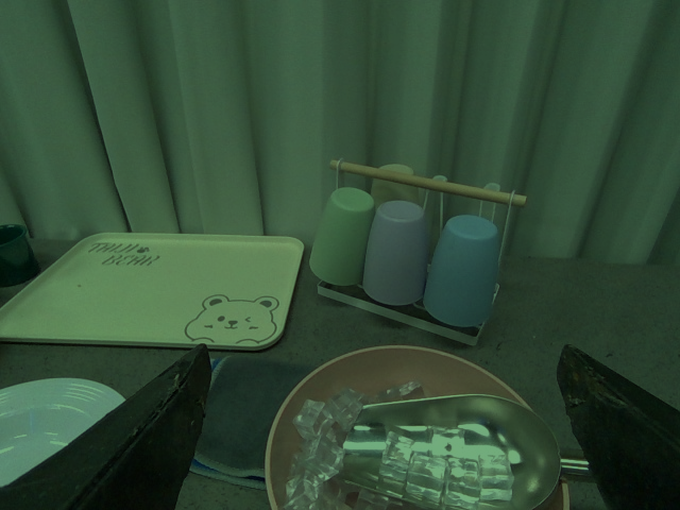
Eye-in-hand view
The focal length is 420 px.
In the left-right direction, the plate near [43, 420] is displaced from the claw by 30cm left.
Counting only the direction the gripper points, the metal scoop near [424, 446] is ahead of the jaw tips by 12cm.
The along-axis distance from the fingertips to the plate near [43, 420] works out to 20cm.
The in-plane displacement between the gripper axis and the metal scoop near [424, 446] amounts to 5cm right and 20cm down.
